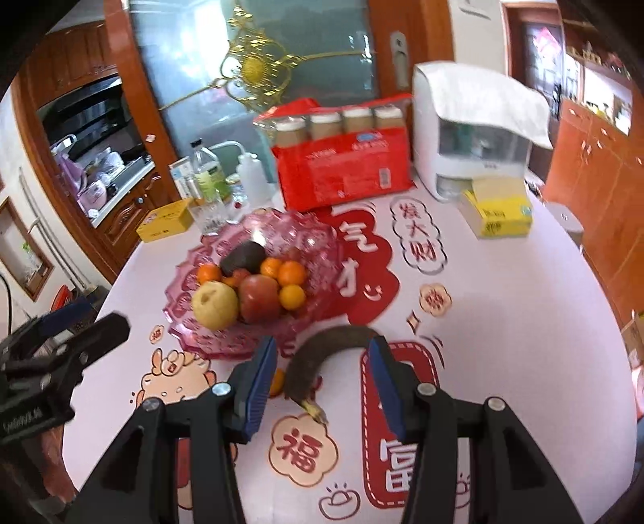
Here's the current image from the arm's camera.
is the surface at 352,437 further away than 3.8 in from cam
Answer:
Yes
Can you tell if the surface at 132,347 is closer to the camera than the surface at 250,159?
Answer:
Yes
Which sits further from the lens, the surface at 426,151 or the surface at 200,329?
Answer:
The surface at 426,151
If you measured from the camera, would the surface at 153,310 or the surface at 341,410 be closer?
Answer:
The surface at 341,410
Estimate the true distance between the surface at 352,437 and the surface at 200,329. Report lengths in inches.
Answer:
Around 9.5 in
